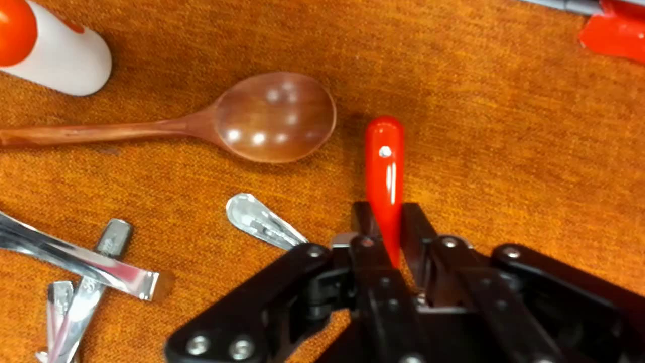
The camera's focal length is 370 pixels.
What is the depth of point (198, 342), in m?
0.083
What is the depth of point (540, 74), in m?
0.174
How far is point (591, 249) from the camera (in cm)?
18.0
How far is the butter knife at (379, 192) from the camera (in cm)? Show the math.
Actual size ~ 1.6 cm
Edge pixels: (366, 192), (402, 192)
Apparent size = 402 - 366 = 36 px
Distance from the camera = focal length * actual size / apparent size = 370 * 1.6 / 36 = 16.4 cm
